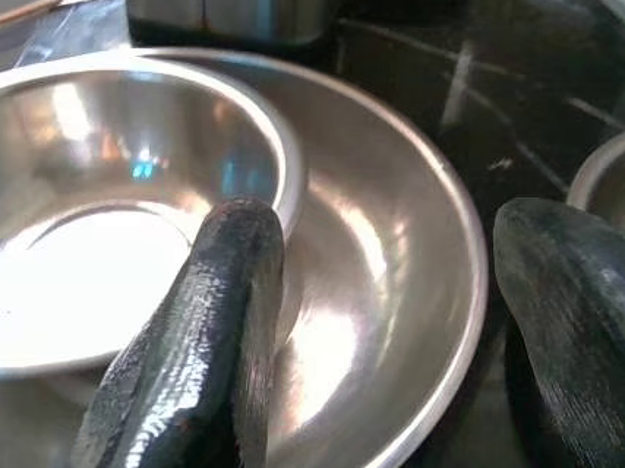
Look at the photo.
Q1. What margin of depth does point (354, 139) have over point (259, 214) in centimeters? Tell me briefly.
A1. Relative to point (259, 214), point (354, 139) is further back by 11.6 cm.

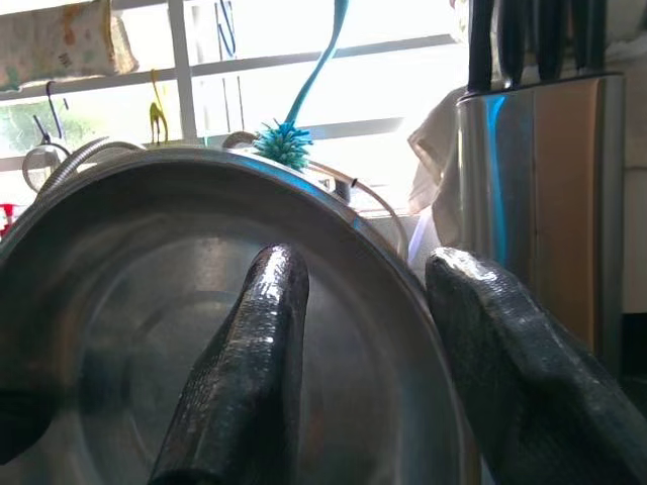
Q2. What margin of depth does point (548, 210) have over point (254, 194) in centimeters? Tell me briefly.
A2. Relative to point (254, 194), point (548, 210) is further back by 15.0 cm.

